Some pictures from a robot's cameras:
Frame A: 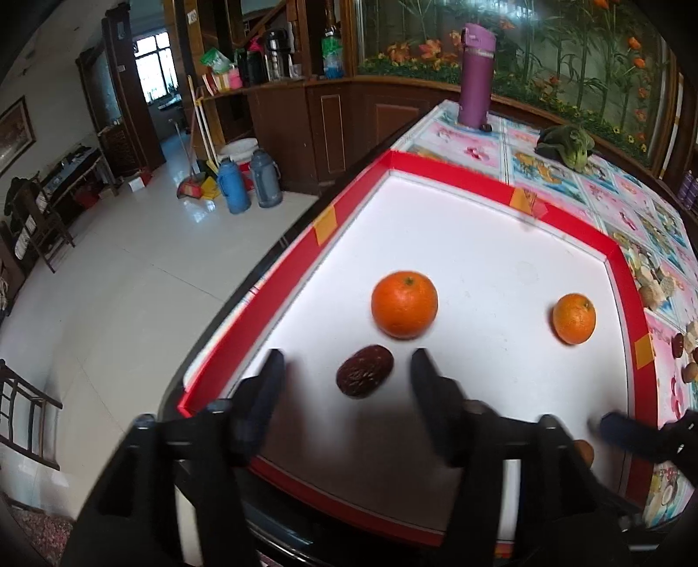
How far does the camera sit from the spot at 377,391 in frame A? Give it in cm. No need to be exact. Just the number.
12
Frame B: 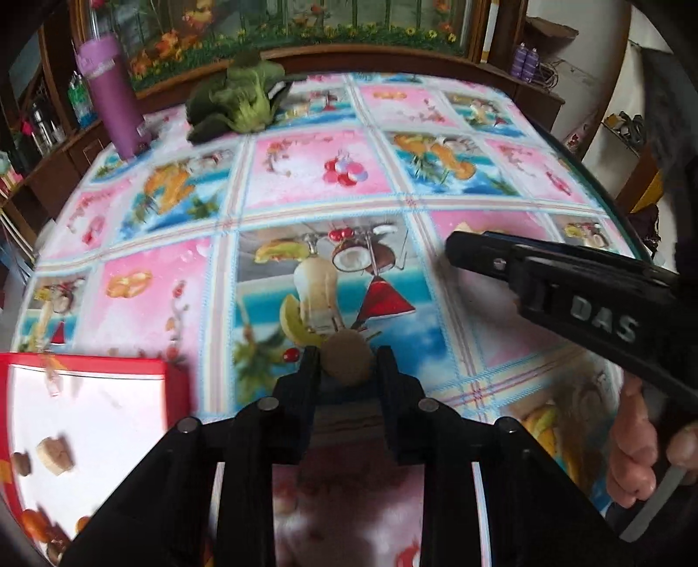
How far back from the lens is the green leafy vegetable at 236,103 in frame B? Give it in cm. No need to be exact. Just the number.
23
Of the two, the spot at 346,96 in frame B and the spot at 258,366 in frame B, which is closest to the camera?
spot at 258,366 in frame B
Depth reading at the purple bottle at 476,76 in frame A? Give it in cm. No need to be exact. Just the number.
33
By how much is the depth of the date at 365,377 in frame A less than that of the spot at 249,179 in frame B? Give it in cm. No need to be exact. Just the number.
11
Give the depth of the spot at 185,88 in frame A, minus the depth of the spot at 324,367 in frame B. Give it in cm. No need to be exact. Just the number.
112
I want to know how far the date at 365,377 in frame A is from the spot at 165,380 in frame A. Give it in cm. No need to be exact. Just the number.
112
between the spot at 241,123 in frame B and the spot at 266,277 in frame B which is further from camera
spot at 241,123 in frame B
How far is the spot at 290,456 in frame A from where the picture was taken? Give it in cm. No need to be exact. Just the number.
10
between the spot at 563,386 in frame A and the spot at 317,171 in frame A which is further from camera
spot at 317,171 in frame A
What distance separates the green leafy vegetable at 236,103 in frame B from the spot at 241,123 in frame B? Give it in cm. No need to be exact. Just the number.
3
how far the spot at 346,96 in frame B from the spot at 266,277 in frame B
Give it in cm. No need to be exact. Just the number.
32
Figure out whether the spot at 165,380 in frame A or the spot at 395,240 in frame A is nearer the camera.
spot at 395,240 in frame A
